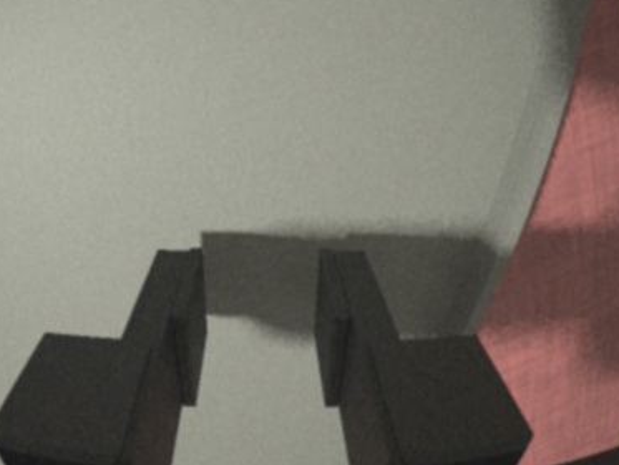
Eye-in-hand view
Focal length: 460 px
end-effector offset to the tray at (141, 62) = 2.1 centimeters to the left, then 4.3 centimeters up, then 0.8 centimeters forward
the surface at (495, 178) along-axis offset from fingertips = 0.6 centimeters
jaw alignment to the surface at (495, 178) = 4.8 centimeters to the right, then 2.1 centimeters up
